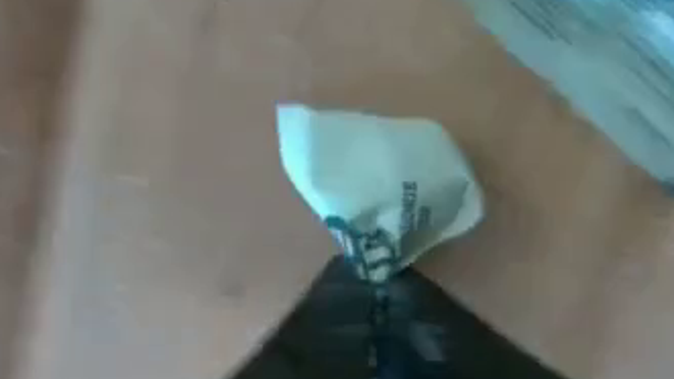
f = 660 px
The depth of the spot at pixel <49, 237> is 10.1cm.
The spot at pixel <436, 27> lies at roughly 9.9cm from the camera.
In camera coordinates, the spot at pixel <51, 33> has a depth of 9.3cm.
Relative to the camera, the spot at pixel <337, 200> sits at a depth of 9.7cm.
